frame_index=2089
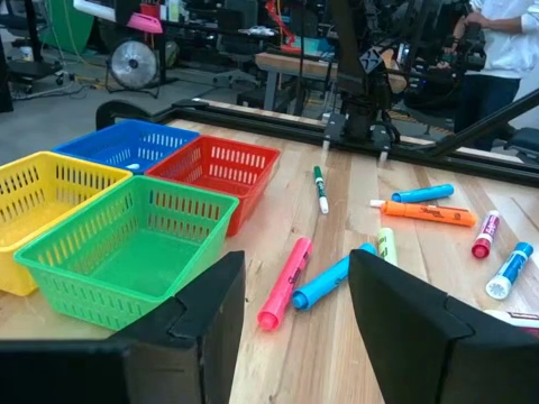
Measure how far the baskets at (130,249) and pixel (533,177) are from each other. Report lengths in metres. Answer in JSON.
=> {"estimate_m": 0.675}
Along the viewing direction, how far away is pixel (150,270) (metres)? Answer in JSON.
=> {"estimate_m": 0.324}
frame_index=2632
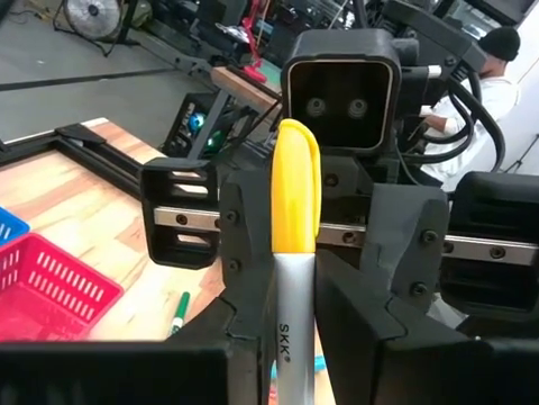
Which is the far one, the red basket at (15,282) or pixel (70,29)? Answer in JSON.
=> {"estimate": "pixel (70,29)"}
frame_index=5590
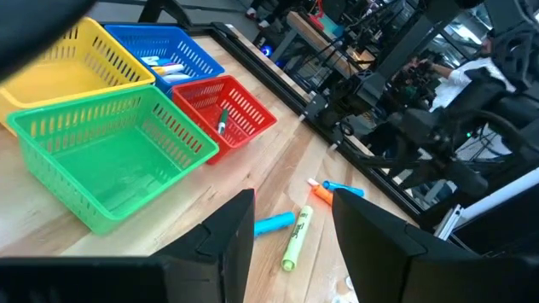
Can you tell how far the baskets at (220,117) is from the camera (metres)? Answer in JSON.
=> {"estimate_m": 0.461}
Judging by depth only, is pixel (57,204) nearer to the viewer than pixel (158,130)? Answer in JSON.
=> {"estimate": true}
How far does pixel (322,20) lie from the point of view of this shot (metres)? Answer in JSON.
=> {"estimate_m": 2.168}
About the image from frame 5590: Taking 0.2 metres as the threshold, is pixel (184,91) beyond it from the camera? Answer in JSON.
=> {"estimate": true}
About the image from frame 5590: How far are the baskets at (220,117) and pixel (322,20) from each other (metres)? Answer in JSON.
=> {"estimate_m": 2.028}
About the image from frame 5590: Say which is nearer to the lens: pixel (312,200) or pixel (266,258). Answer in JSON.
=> {"estimate": "pixel (266,258)"}
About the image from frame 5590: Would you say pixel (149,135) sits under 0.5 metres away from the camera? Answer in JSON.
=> {"estimate": true}
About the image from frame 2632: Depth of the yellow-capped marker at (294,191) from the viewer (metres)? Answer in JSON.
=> {"estimate_m": 0.101}
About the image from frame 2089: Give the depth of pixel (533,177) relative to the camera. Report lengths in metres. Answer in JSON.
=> {"estimate_m": 0.641}
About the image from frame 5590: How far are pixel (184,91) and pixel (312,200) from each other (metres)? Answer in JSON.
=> {"estimate_m": 0.273}
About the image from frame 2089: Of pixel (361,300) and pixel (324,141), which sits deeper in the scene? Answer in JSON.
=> {"estimate": "pixel (324,141)"}
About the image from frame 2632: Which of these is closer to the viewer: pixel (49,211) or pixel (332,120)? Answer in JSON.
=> {"estimate": "pixel (332,120)"}
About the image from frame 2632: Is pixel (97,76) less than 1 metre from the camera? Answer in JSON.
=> {"estimate": false}
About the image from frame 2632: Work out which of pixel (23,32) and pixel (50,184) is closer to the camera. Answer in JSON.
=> {"estimate": "pixel (50,184)"}
